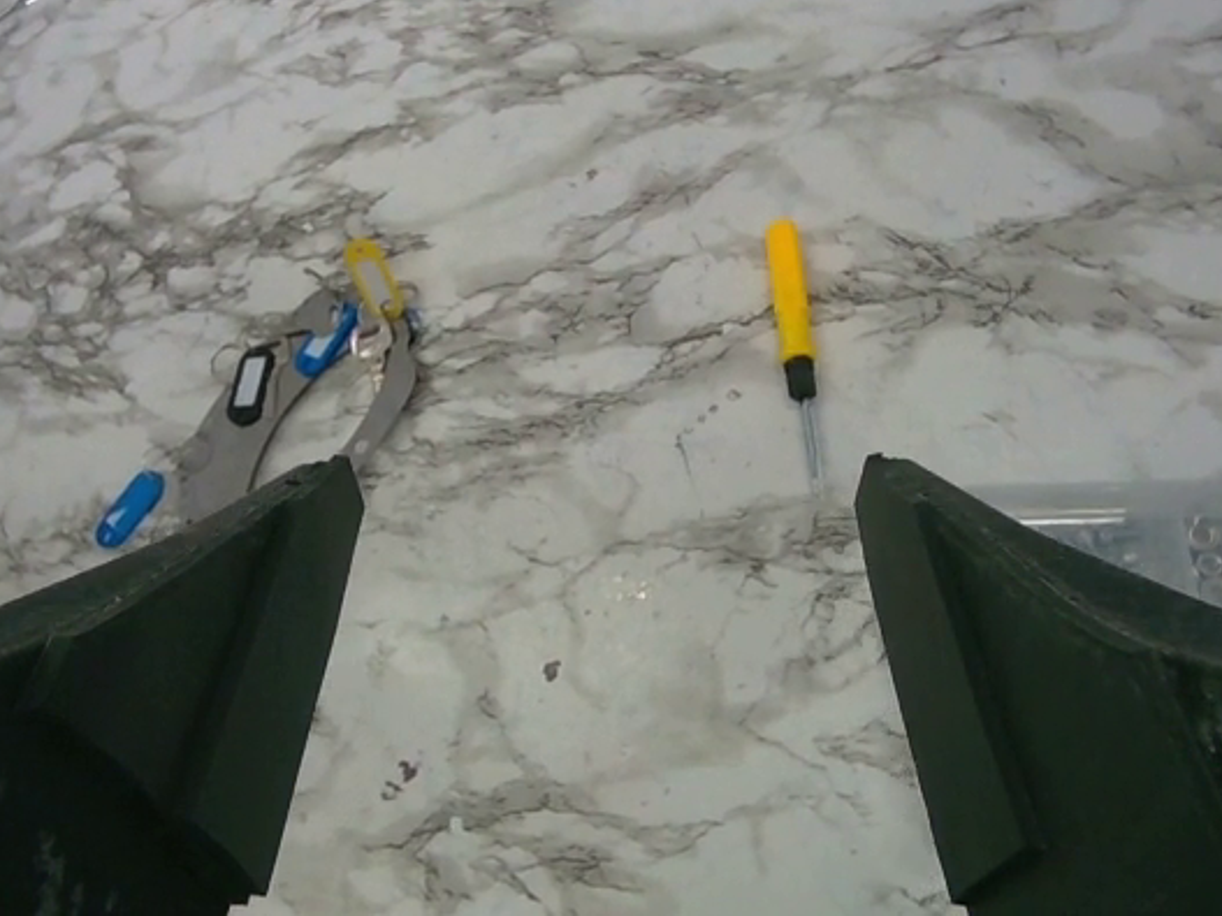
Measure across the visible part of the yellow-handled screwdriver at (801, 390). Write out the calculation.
Real size ~ 13.7 cm
Edge pixels: (780, 221), (814, 488)
Apparent size = sqrt((814 - 780)**2 + (488 - 221)**2) = 269 px
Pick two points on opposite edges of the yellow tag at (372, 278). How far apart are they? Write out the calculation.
Real size ~ 4.8 cm
Edge pixels: (355, 239), (391, 319)
Apparent size = sqrt((391 - 355)**2 + (319 - 239)**2) = 88 px
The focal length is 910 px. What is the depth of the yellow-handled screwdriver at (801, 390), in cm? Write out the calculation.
Distance from the camera = focal length * real size / apparent size = 910 * 13.7 / 269 = 46.3 cm
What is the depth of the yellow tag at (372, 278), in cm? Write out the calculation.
Distance from the camera = focal length * real size / apparent size = 910 * 4.8 / 88 = 49.6 cm
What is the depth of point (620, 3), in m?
0.58
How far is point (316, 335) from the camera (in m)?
0.52
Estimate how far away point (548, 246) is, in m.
0.51
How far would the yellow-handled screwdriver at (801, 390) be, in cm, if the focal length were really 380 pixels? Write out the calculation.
Distance from the camera = focal length * real size / apparent size = 380 * 13.7 / 269 = 19.4 cm
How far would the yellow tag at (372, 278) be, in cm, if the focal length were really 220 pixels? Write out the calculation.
Distance from the camera = focal length * real size / apparent size = 220 * 4.8 / 88 = 12.0 cm
